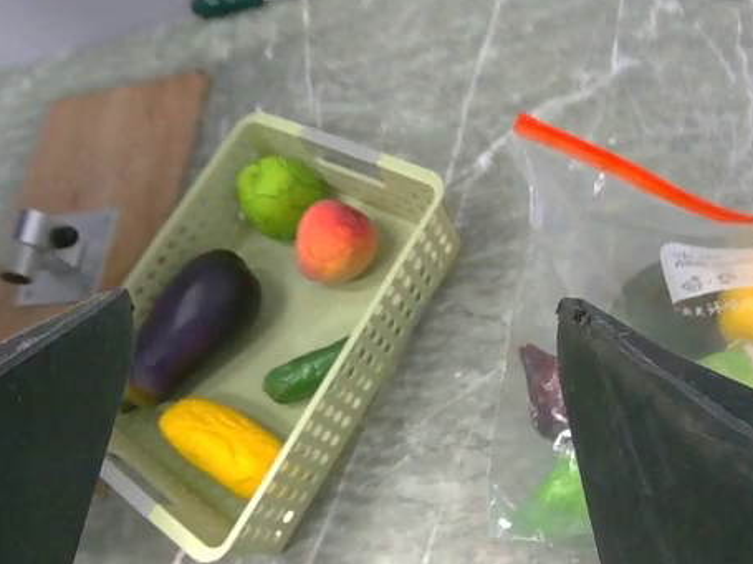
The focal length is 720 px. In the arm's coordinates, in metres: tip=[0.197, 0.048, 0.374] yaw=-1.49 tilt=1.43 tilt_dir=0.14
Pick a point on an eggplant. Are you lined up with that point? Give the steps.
Eggplant: at (206, 310)
Going straight down, the gripper lands at: (592, 535)
Offset right in the picture ≈ -0.255 m
Offset up in the picture ≈ 0.162 m
Picture right, in the arm's axes = (cos(yaw), sin(yaw)) = (cos(-1.49), sin(-1.49)) = (0.081, -0.997)
Picture up, in the arm's axes = (-sin(yaw), cos(yaw)) = (0.997, 0.081)
Move = offset right * picture right + offset up * picture up = -0.255 * (0.081, -0.997) + 0.162 * (0.997, 0.081) = (0.141, 0.267) m
Goal = tip + move = (0.197, 0.048) + (0.141, 0.267) = (0.338, 0.315) m
Distance to move = sqrt(0.141^2 + 0.267^2) = 0.302 m
Lined up (within 0.02 m)? 0.302 >= 0.02, so no
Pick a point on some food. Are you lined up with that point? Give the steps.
Food: at (211, 434)
Going straight down, the gripper lands at: (592, 535)
Offset right in the picture ≈ -0.249 m
Offset up in the picture ≈ 0.071 m
Picture right, in the arm's axes = (cos(yaw), sin(yaw)) = (cos(-1.49), sin(-1.49)) = (0.081, -0.997)
Picture up, in the arm's axes = (-sin(yaw), cos(yaw)) = (0.997, 0.081)
Move = offset right * picture right + offset up * picture up = -0.249 * (0.081, -0.997) + 0.071 * (0.997, 0.081) = (0.051, 0.254) m
Goal = tip + move = (0.197, 0.048) + (0.051, 0.254) = (0.248, 0.302) m
Distance to move = sqrt(0.051^2 + 0.254^2) = 0.259 m
Lined up (within 0.02 m)? 0.259 >= 0.02, so no
